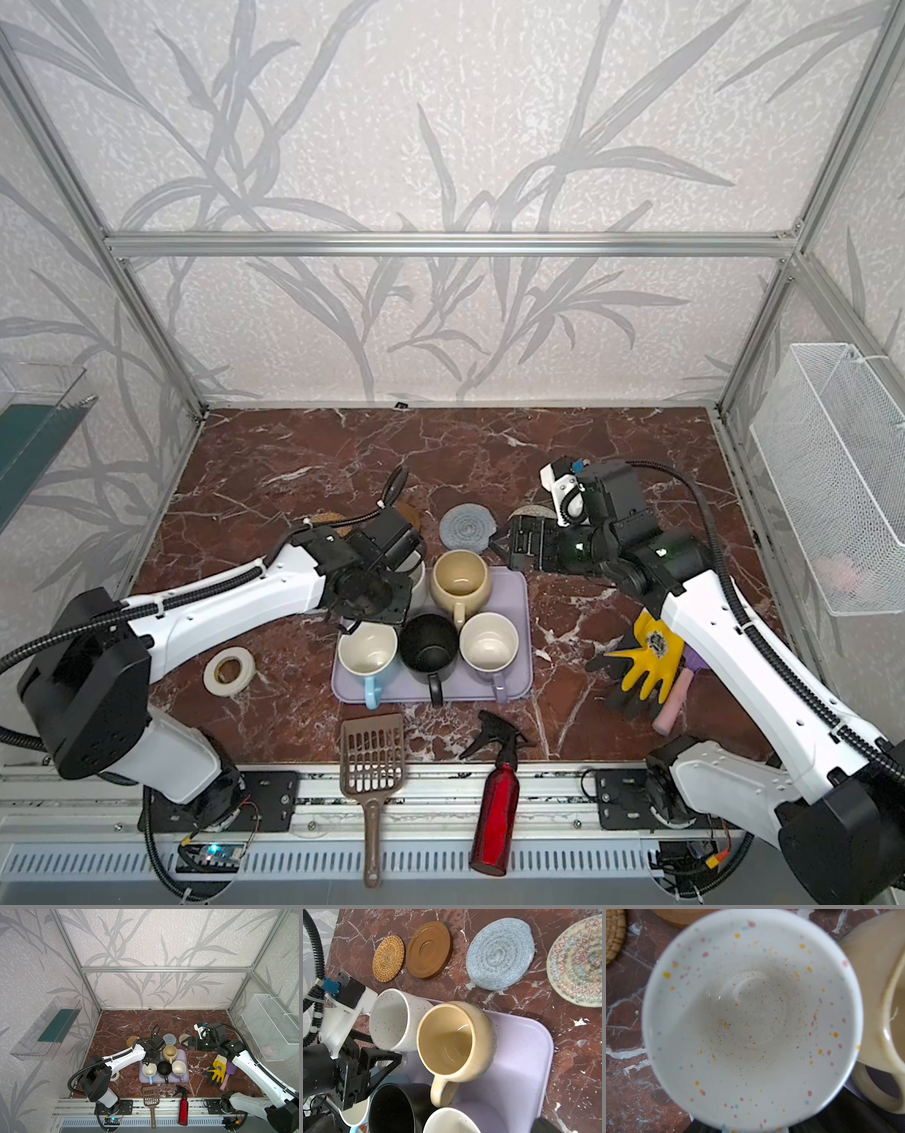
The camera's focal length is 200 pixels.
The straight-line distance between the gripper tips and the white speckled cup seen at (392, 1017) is 26 cm.
